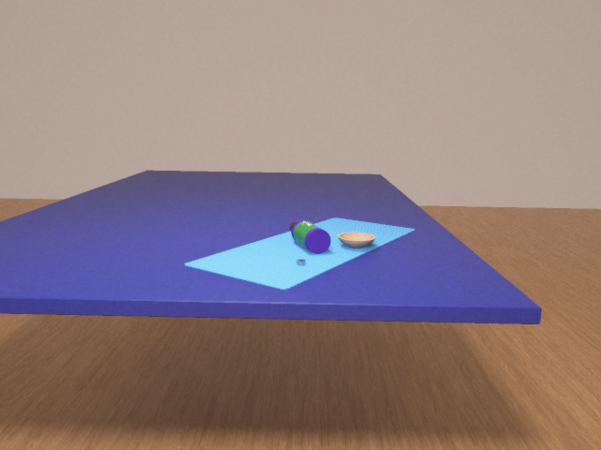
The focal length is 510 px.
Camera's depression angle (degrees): 12
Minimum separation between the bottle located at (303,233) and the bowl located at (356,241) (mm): 33
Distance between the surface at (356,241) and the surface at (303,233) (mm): 112
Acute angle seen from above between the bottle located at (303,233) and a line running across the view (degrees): 70
